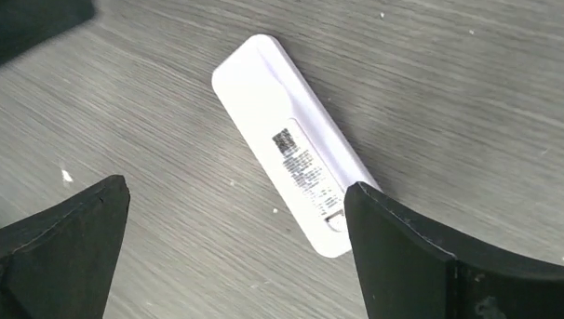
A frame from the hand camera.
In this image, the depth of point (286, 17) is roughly 24cm.
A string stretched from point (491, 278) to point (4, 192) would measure 44cm.
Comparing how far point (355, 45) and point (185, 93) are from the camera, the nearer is point (355, 45).
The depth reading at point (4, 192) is 37cm.
